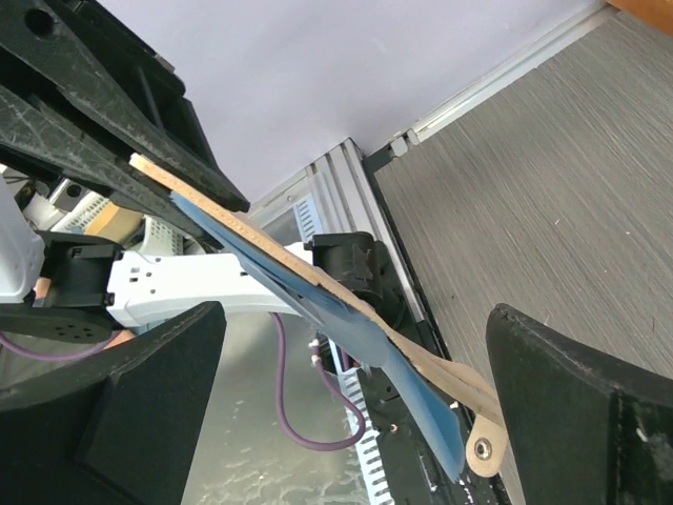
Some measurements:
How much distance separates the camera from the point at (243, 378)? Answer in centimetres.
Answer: The point at (243, 378) sits about 63.7 cm away.
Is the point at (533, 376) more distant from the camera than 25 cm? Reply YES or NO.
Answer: NO
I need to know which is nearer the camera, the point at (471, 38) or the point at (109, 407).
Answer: Closer: the point at (109, 407)
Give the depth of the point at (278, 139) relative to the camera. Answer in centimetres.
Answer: Around 70.4 cm.
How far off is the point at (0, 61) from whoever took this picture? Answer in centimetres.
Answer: Close to 14.2 cm.
